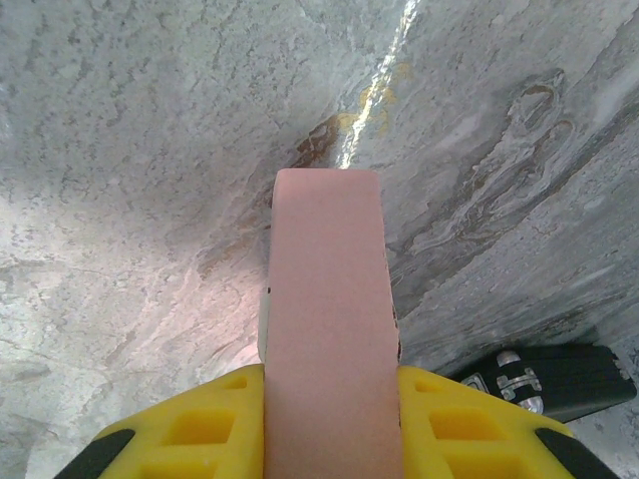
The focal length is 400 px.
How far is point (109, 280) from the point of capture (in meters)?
0.169

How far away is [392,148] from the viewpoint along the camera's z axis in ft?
0.473

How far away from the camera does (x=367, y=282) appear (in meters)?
0.092

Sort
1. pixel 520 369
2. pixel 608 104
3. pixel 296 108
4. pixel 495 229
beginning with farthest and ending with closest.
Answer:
pixel 520 369
pixel 495 229
pixel 608 104
pixel 296 108

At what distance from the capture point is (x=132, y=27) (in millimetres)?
94

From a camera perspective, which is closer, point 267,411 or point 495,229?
point 267,411

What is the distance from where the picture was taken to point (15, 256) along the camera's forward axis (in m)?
0.145

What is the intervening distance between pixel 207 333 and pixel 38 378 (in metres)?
0.100

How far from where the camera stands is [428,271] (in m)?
0.227

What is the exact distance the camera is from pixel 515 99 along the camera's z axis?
138 millimetres

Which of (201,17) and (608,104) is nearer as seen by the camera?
(201,17)

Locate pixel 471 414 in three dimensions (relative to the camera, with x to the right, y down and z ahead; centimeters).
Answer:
(2.7, 3.1, 6.9)

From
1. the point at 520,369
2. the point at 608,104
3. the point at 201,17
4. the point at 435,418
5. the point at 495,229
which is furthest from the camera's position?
the point at 520,369

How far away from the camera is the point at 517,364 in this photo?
37.8 centimetres

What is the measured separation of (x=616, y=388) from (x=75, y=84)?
55.3 centimetres

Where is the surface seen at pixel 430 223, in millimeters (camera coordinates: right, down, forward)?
(54, -7, 189)

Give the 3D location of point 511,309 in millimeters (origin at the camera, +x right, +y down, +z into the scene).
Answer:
(153, 56, 311)

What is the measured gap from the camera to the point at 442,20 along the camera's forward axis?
4.29 inches

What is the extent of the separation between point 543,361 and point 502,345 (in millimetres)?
55

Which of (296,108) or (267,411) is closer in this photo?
(267,411)

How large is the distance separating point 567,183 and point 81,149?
20.3 centimetres

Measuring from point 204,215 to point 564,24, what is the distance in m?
0.136

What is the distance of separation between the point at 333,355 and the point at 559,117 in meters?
0.133
